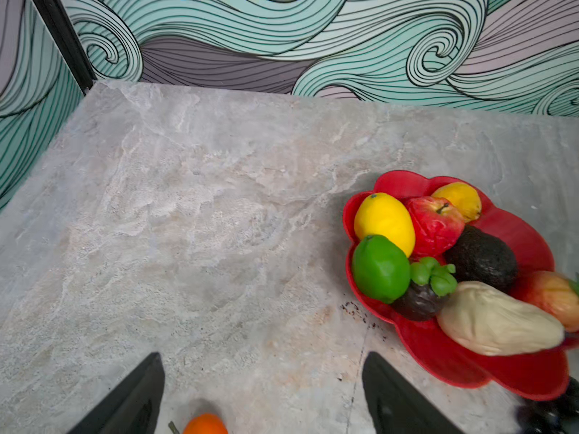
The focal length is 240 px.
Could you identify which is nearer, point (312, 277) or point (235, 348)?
point (235, 348)

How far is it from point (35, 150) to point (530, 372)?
739 mm

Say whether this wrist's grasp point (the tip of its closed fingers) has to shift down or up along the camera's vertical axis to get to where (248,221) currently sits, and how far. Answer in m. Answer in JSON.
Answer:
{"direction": "up", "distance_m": 0.047}

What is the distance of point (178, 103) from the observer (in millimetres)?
467

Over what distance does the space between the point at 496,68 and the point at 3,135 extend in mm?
907

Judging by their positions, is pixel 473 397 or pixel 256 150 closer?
pixel 473 397

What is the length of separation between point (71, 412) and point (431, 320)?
381mm

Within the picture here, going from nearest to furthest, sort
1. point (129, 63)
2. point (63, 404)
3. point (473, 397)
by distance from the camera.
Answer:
point (63, 404) < point (473, 397) < point (129, 63)

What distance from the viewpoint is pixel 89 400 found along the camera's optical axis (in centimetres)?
20.7

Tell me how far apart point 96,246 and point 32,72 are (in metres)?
0.350

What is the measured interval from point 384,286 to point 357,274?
0.026m

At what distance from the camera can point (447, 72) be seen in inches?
21.73

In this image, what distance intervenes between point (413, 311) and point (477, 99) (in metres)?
0.551

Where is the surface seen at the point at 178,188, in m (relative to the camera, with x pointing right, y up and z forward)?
(-0.171, 0.041, 0.357)

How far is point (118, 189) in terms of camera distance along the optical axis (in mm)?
339

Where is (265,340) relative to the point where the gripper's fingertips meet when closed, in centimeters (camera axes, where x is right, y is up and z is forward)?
(-1.6, -7.4, 17.1)

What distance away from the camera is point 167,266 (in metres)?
0.289

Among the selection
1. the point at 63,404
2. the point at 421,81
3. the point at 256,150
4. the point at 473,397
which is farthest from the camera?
the point at 421,81

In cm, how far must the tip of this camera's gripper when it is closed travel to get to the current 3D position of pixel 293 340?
19.2

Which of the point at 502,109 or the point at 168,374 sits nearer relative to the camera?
the point at 168,374

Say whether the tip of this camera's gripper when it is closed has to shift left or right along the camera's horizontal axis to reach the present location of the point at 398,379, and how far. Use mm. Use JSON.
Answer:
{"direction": "right", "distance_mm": 45}

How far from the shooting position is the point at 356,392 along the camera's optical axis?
0.252 meters

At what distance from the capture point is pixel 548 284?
10.55 inches

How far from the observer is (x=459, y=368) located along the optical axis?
0.244m

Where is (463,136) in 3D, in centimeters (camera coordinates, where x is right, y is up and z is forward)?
(33.6, 14.7, 52.4)

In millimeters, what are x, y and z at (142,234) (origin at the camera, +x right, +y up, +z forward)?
(-198, -23, 307)

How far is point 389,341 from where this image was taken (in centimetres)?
28.5
